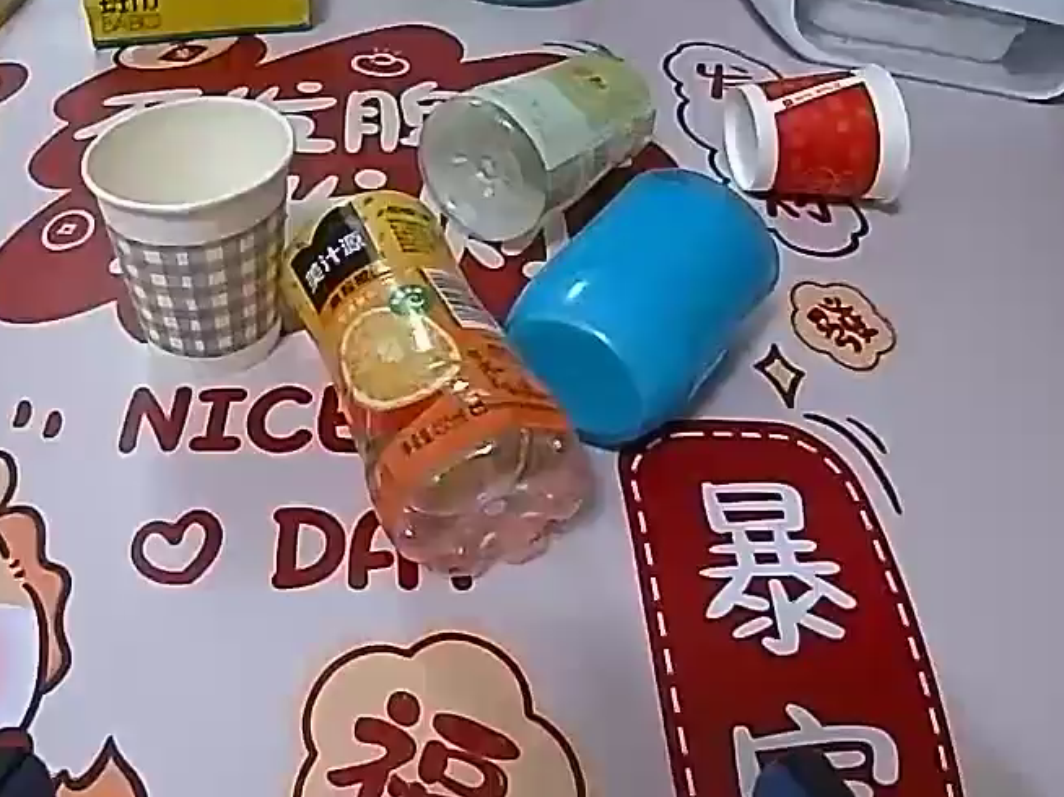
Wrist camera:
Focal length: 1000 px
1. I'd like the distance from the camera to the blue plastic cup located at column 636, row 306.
31.9 cm
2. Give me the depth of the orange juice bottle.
27.1 cm
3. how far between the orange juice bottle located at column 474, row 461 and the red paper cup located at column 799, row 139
27.2 cm
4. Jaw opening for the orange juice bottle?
5.1 cm
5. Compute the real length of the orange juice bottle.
13.8 cm
